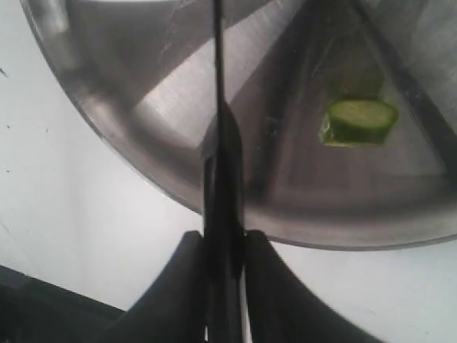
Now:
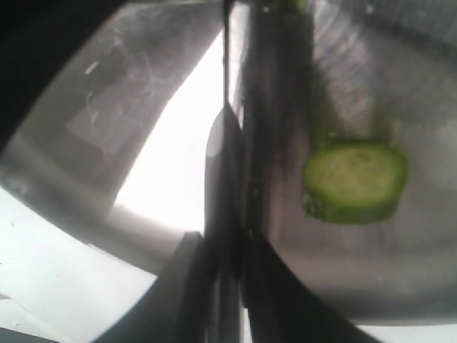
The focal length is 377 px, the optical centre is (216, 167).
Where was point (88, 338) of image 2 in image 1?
[60, 269]
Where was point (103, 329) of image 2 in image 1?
[82, 259]
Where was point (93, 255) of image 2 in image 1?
[112, 173]
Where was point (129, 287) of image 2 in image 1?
[132, 211]
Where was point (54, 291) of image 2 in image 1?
[50, 209]
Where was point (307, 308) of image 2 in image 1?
on the gripper
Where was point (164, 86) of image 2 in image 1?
[246, 26]
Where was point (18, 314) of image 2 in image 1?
out of view
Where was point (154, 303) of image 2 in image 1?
on the gripper
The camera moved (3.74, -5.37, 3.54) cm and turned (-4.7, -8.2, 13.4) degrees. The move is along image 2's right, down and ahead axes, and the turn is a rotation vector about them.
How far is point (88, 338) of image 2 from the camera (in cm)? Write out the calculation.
Match in image 1: (60, 269)
Lens distortion: small
With the camera's turn undone = (60, 269) rotated by (4.7, 8.2, -13.4) degrees = (144, 258)
Disparity in y = 258 − 338 = -80 px
Pixels from centre = 258 − 167 = 91 px
Depth = (focal length × move down − pixels from centre × move ahead) / disparity = (377 × (-5.37) − 91 × 3.54) / (-80) = (-2024.49 − 322.14) / (-80) = -2346.63 / (-80) = 29.3 cm
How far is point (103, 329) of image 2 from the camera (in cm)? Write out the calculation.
Match in image 1: (82, 259)
Lens distortion: small
With the camera's turn undone = (82, 259) rotated by (4.7, 8.2, -13.4) degrees = (161, 245)
Disparity in y = 245 − 329 = -84 px
Pixels from centre = 245 − 167 = 78 px
Depth = (focal length × move down − pixels from centre × move ahead) / disparity = (377 × (-5.37) − 78 × 3.54) / (-84) = (-2024.49 − 276.12) / (-84) = -2300.61 / (-84) = 27.4 cm
